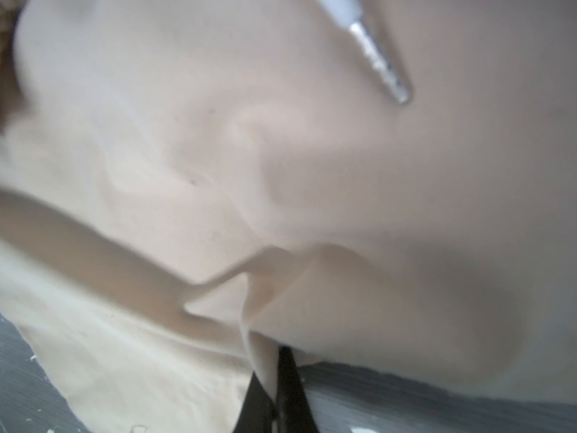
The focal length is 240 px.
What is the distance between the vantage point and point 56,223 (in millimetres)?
111

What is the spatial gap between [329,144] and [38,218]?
141 millimetres

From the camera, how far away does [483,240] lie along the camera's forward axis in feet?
0.232

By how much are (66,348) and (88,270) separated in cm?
6.9

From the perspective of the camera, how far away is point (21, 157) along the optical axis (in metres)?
0.105

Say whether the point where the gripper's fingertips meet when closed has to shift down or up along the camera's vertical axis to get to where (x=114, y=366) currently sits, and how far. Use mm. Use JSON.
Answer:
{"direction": "down", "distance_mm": 24}

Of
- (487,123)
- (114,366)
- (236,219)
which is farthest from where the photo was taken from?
(114,366)

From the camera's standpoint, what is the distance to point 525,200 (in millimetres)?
66

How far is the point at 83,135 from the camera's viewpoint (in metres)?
0.092

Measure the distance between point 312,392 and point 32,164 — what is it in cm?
15.3

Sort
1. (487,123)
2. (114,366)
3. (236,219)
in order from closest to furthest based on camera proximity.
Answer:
(487,123) → (236,219) → (114,366)

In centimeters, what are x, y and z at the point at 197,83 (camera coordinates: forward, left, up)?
(7.2, 2.8, 3.8)

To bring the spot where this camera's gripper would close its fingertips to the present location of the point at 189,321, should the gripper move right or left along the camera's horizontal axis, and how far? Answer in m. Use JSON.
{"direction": "left", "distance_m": 0.037}

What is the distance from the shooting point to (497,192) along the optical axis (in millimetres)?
67

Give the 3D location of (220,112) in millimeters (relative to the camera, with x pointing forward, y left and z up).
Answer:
(73, 21, 30)

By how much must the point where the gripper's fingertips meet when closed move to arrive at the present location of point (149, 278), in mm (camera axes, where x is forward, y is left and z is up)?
(8, 55, 26)

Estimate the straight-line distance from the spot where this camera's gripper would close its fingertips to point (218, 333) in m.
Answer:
0.025

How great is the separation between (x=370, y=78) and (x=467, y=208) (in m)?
0.042

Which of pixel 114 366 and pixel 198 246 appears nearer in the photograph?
pixel 198 246

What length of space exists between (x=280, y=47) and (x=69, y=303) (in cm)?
14.5

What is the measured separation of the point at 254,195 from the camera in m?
0.078

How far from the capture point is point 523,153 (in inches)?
2.50

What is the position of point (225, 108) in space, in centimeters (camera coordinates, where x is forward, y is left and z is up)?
(7.3, 1.9, 3.1)

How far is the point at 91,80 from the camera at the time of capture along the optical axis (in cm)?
8.4

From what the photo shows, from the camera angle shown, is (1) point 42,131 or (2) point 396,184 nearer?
(2) point 396,184

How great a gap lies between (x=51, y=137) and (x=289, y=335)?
0.123m

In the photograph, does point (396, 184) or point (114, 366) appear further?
point (114, 366)
